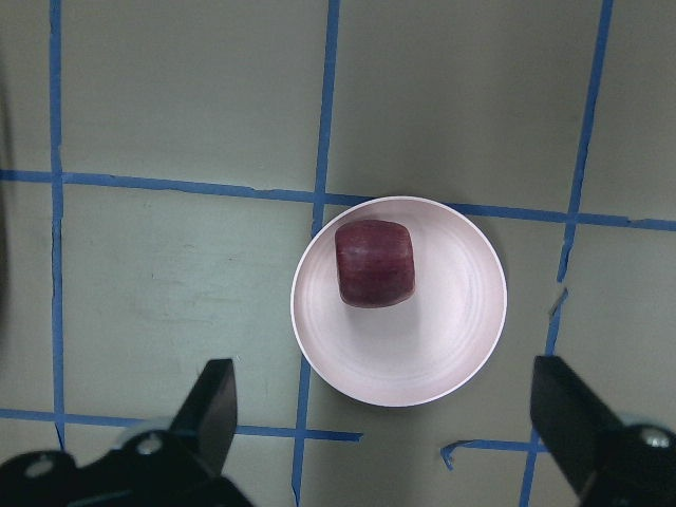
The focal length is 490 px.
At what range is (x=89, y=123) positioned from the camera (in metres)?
0.435

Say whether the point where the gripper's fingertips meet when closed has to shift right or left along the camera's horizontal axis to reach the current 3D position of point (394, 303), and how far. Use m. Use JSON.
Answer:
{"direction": "right", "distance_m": 0.028}

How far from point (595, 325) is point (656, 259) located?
0.085 m

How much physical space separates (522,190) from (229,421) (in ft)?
1.268

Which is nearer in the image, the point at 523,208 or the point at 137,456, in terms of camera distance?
the point at 137,456

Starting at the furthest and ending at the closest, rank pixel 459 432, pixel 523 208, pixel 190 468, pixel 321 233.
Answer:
1. pixel 459 432
2. pixel 523 208
3. pixel 321 233
4. pixel 190 468

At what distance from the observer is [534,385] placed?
0.144m

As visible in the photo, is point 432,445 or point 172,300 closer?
point 172,300

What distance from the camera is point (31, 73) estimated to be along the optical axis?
426 mm

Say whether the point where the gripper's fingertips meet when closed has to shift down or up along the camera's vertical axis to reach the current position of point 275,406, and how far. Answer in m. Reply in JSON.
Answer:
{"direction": "down", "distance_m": 0.114}

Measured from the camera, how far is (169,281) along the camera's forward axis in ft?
1.515

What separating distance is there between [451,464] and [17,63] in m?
0.550

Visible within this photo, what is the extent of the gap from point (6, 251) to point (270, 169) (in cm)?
25.5

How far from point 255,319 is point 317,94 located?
21.5 cm

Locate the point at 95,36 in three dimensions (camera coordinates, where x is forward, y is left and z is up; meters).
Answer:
(0.423, 0.216, 0.185)

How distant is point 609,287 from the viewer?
47.5 centimetres

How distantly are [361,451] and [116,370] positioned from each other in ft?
0.831

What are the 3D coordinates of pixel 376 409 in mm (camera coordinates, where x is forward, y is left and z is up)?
(490, -30, -157)

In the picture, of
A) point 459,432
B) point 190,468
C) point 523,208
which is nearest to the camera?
point 190,468

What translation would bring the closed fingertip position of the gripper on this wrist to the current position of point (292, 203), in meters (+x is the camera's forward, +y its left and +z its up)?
(0.293, 0.061, 0.083)

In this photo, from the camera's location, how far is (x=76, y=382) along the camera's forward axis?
47.7 centimetres

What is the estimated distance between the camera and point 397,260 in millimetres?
386

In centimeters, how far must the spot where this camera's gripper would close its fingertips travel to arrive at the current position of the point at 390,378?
32.6

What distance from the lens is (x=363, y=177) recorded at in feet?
1.478

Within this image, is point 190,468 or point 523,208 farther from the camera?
point 523,208

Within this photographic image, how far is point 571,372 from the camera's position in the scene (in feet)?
0.436

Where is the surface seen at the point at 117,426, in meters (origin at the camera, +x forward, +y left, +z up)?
(0.486, 0.225, -0.172)
